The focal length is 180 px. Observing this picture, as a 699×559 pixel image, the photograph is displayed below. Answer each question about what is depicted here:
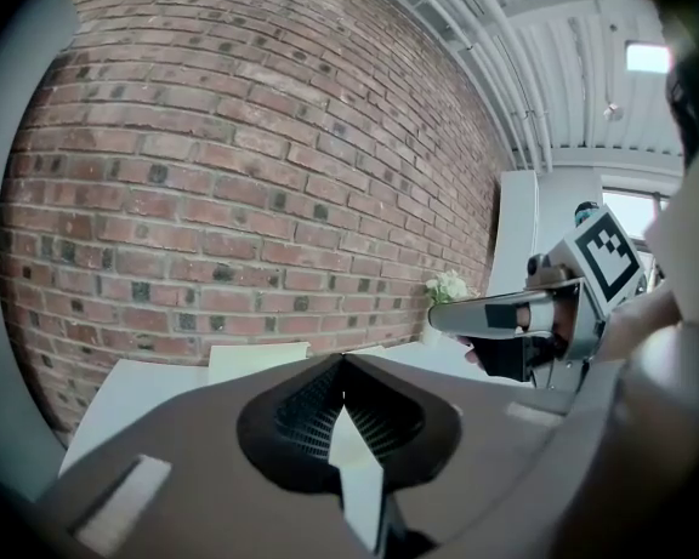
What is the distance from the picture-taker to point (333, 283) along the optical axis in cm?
50.0

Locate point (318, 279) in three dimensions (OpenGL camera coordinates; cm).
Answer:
(-8.1, 0.0, -47.3)

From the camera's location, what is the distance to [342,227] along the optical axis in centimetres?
47.7

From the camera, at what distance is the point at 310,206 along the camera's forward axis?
414 mm

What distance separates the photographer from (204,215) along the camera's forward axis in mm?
293

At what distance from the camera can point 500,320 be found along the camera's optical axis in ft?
0.383

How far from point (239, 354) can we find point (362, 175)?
1.852ft

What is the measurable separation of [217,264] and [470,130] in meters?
1.445

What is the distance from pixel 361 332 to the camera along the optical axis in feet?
1.991

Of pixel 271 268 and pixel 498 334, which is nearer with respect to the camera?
pixel 498 334

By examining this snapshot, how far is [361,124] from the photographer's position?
1.407 feet

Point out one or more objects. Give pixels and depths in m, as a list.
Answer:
- folder [260, 357]: 0.407 m

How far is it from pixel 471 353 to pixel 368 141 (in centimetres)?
57.1

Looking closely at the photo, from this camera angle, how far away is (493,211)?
118.1 cm

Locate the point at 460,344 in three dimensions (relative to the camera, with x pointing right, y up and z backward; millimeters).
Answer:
(546, -329, -805)

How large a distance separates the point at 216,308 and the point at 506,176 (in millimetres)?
1885

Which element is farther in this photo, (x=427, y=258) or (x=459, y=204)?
(x=459, y=204)

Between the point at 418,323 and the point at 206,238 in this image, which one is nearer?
the point at 206,238
